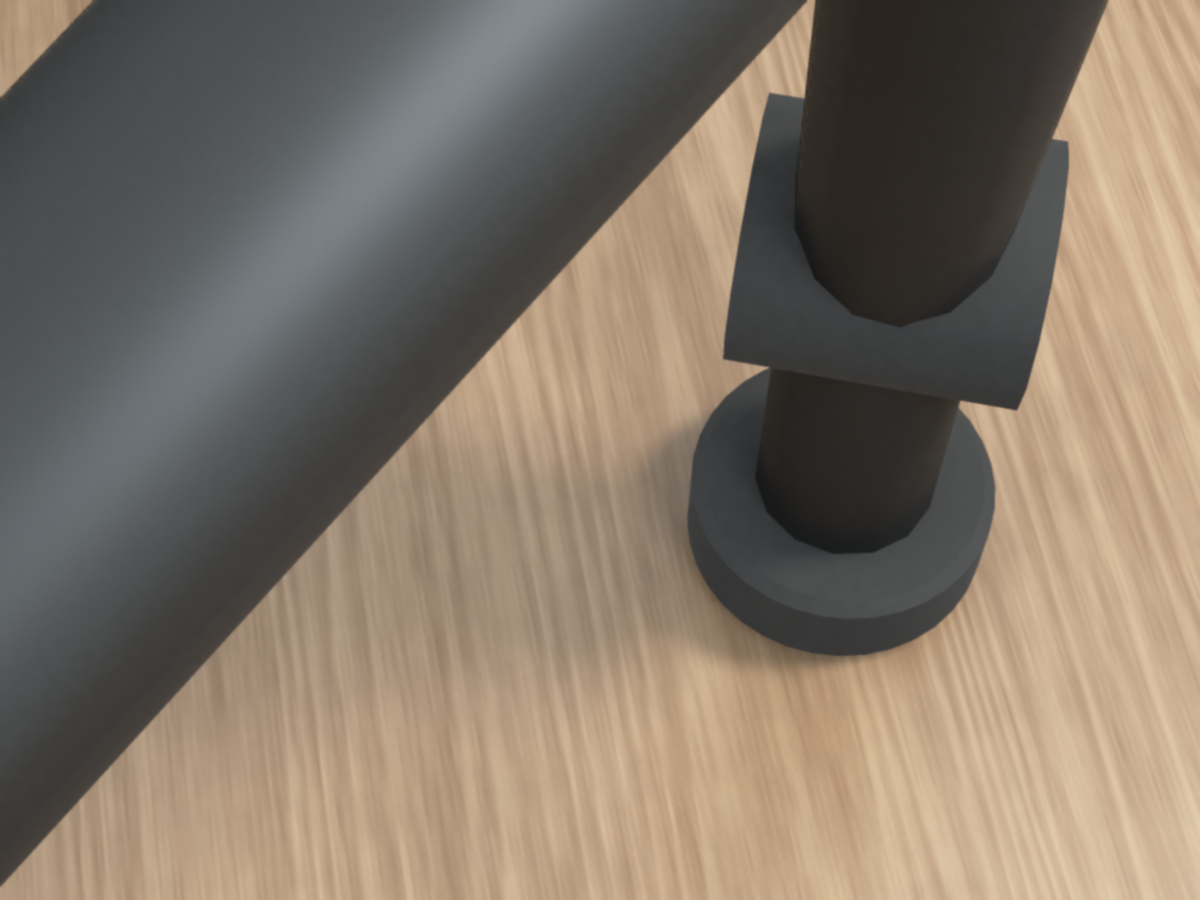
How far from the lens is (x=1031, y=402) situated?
78.0 cm

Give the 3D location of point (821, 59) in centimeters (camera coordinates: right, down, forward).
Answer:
(4.6, -8.2, 47.0)

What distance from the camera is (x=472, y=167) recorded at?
0.23 meters

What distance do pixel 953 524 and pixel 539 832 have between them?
163mm

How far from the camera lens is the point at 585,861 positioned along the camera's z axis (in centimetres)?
69.2

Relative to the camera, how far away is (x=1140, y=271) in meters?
0.81

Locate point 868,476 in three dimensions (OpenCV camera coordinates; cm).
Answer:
(8.0, 0.8, 66.7)

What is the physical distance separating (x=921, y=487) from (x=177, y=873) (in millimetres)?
257

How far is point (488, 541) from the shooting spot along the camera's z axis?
74.9 centimetres

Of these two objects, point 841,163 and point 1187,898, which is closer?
point 841,163

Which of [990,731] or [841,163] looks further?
[990,731]

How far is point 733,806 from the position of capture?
702 mm

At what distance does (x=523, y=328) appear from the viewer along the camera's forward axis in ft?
2.60

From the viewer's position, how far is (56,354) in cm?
21.8

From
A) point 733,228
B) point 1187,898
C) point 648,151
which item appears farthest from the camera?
point 733,228

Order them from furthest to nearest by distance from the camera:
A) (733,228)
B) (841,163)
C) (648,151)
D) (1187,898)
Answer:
1. (733,228)
2. (1187,898)
3. (841,163)
4. (648,151)

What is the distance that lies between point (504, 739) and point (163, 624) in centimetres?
48.8

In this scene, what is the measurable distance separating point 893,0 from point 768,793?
13.83 inches

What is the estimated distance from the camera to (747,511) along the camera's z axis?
28.19 inches

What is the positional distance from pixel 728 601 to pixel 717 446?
0.165 feet

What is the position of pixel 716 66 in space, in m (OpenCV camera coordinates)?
(0.013, -0.042, 0.244)

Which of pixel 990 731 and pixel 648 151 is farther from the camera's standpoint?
pixel 990 731
